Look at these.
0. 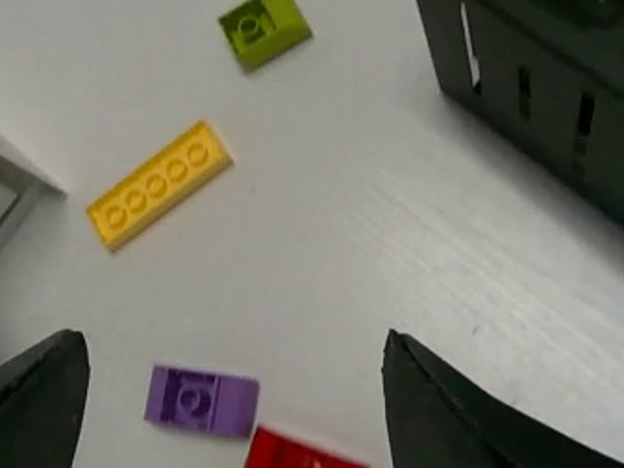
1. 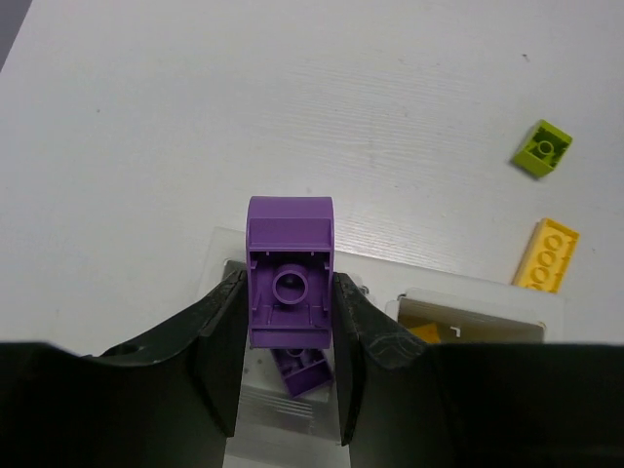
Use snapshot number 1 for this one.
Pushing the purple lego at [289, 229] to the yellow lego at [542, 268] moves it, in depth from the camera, farther
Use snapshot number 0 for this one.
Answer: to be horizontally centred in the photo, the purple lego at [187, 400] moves right.
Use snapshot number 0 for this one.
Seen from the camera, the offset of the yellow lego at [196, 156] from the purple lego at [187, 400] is 0 cm right, 14 cm up and 4 cm forward.
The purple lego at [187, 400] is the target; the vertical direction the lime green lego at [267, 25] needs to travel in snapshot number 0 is down.
